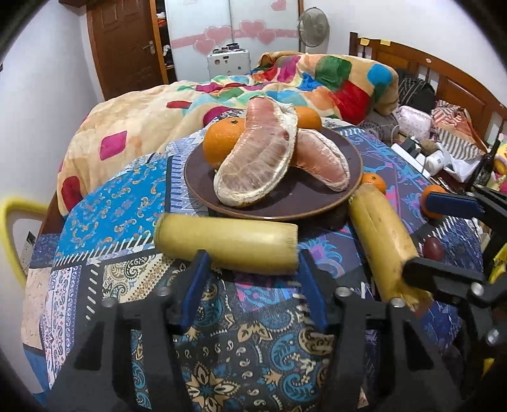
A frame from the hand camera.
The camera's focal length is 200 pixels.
Input: Measuring in pixels up from the bottom edge of the photo, is the yellow cylinder @ (252, 246) at a lesser height than the thinner pomelo wedge @ (257, 162)?
Output: Yes.
Input: If y grows downward from the top of the photo, does the thinner pomelo wedge @ (257, 162) have a smaller y than the yellow cylinder @ (252, 246)?
Output: Yes.
